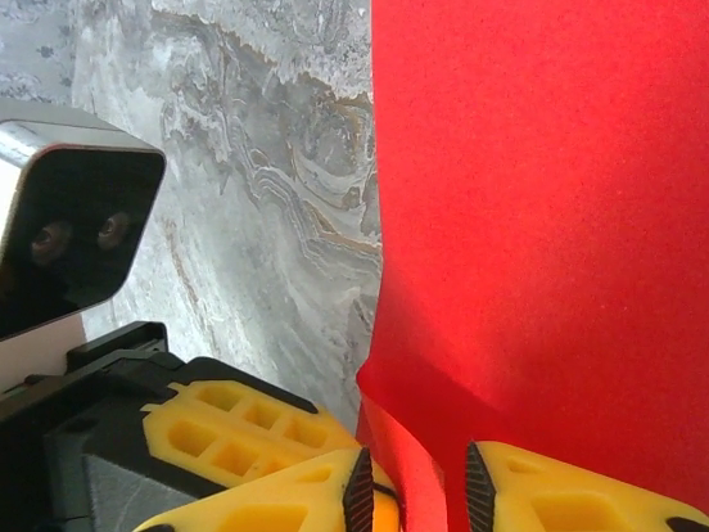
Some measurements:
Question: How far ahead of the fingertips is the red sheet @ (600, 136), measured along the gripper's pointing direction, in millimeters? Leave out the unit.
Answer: 26

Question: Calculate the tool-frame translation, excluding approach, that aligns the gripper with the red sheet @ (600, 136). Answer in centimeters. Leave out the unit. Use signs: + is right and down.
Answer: [3.4, -5.6]

